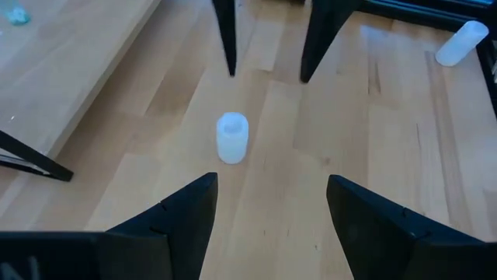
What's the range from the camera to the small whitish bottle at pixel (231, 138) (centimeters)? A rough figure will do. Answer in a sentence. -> Looking through the camera, the small whitish bottle at pixel (231, 138) is about 25 cm away.
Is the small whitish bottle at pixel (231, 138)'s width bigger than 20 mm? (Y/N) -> Y
